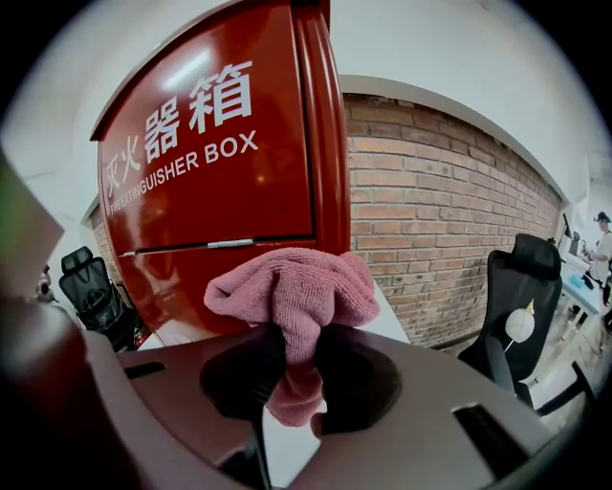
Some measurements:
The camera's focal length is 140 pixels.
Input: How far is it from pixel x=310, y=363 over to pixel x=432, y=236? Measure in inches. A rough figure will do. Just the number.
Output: 27
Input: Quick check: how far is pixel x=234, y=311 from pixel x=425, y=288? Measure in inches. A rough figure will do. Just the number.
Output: 32
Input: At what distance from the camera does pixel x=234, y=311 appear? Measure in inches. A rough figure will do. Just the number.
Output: 3
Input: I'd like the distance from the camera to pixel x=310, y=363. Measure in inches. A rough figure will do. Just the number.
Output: 3
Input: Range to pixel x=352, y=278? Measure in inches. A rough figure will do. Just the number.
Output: 3
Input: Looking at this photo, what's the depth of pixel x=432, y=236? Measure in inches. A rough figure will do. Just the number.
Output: 19
